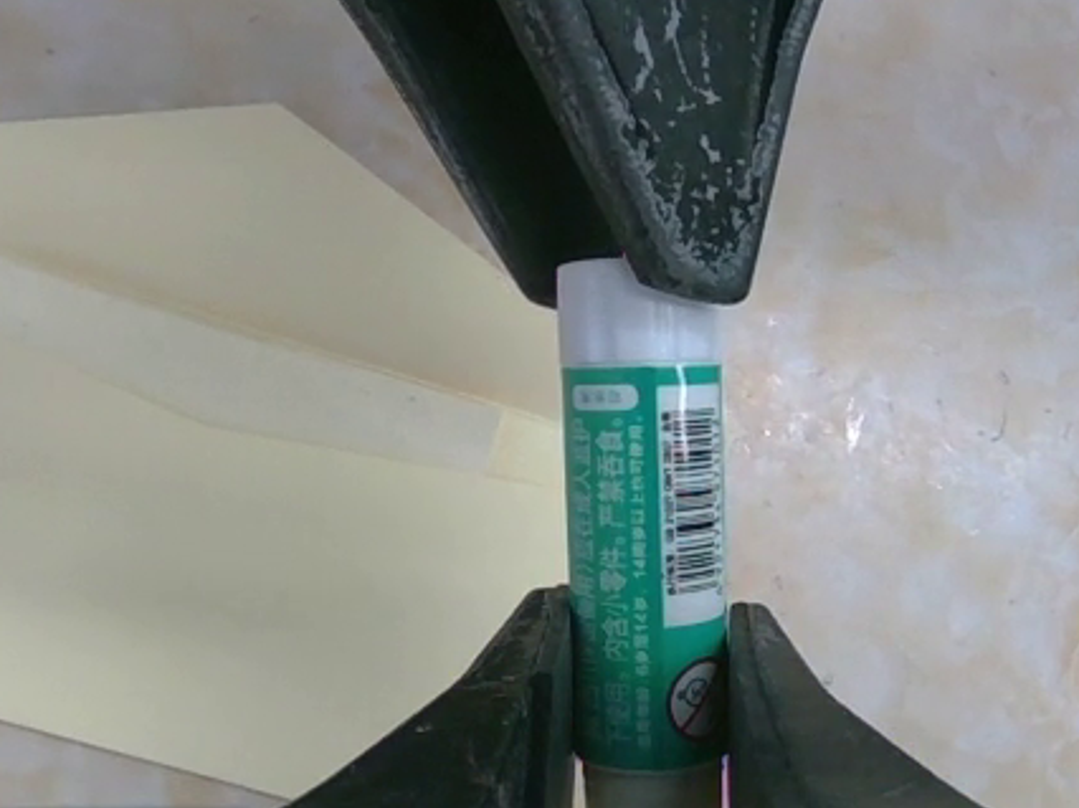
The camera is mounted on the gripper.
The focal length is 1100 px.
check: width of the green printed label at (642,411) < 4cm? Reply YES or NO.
YES.
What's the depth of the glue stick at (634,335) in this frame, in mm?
It's roughly 124mm from the lens.
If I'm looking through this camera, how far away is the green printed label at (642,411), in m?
I'd say 0.124m.
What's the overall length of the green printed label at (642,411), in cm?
Maybe 4.7cm.
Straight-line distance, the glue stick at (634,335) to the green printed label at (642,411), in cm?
Straight line: 0.9cm.
